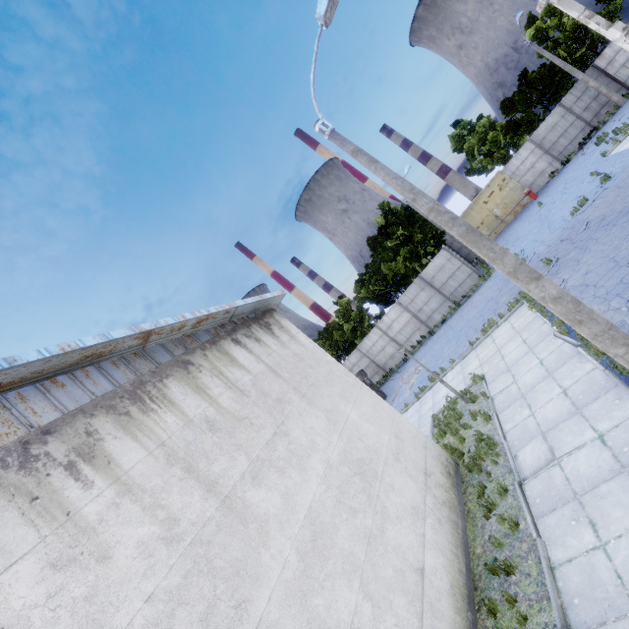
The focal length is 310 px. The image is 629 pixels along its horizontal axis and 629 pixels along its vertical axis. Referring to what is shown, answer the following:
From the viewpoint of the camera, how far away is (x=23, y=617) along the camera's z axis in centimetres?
319

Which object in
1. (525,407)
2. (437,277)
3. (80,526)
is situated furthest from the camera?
(437,277)

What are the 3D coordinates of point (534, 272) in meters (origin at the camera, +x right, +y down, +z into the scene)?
(4.49, -0.85, 6.43)

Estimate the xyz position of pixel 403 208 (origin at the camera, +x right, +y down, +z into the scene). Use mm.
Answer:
(9518, -11306, 33656)

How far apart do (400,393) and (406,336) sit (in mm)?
6798

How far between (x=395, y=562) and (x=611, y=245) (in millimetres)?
12971

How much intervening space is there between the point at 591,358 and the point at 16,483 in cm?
1175

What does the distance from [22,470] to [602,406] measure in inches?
420

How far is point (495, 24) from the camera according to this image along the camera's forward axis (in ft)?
249

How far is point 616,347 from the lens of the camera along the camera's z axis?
622cm

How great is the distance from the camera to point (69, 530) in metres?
3.86

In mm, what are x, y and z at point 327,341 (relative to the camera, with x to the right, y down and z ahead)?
(1262, 2570, 29906)

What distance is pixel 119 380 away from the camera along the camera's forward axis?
571 centimetres

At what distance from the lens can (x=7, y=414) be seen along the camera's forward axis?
4395 mm

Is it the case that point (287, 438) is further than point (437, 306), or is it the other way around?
point (437, 306)

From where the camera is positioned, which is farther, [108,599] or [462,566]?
[462,566]

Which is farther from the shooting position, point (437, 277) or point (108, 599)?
point (437, 277)

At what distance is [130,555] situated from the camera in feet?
13.1

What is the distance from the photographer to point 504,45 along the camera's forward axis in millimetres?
76312

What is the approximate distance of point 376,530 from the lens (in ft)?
21.0

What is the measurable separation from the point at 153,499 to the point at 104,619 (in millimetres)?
1308

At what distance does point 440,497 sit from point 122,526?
294 inches

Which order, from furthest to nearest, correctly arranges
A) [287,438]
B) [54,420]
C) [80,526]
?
[287,438]
[54,420]
[80,526]
